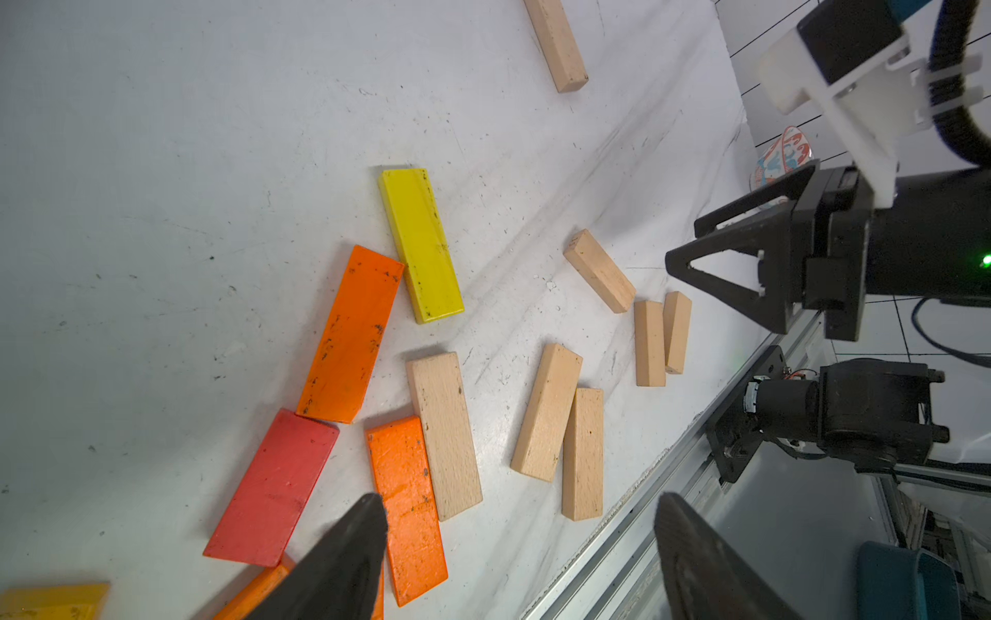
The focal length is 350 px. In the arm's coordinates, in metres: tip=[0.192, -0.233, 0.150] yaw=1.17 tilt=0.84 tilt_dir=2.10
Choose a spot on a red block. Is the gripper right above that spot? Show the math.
Red block: at (273, 487)
Going straight down, the gripper lands at: (393, 441)
Error right in the picture ≈ -0.055 m
Error up in the picture ≈ -0.014 m
Picture right, in the arm's axes = (cos(yaw), sin(yaw)) = (cos(1.17), sin(1.17)) = (0.390, 0.921)
Picture up, in the arm's axes = (-sin(yaw), cos(yaw)) = (-0.921, 0.390)
Move = error right · picture right + error up · picture up = -0.055 · (0.390, 0.921) + (-0.014) · (-0.921, 0.390) = (-0.009, -0.056) m
Goal = tip + move = (0.192, -0.233) + (-0.009, -0.056) = (0.183, -0.289) m
Length of the move = √((-0.009)² + (-0.056)²) = 0.057 m
Lined up (within 0.02 m)? 0.057 ≥ 0.02, so no
